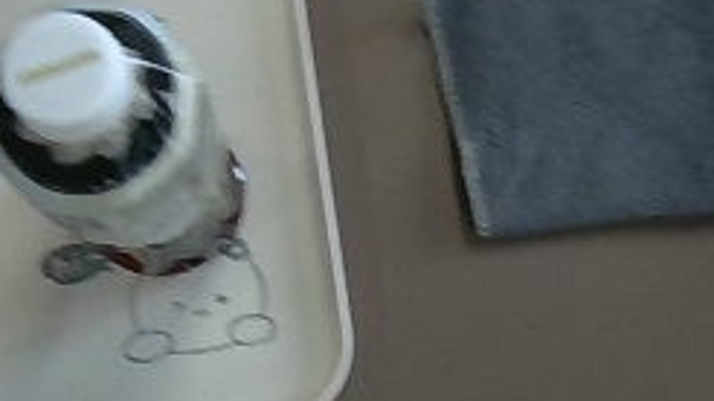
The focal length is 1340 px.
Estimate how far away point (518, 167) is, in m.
0.55
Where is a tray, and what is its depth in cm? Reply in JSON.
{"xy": [108, 367], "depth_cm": 53.4}
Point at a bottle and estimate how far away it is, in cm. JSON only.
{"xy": [103, 135], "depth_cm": 38.0}
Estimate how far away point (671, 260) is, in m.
0.55
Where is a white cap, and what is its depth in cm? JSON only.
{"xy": [65, 71], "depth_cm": 37.3}
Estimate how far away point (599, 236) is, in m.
0.55
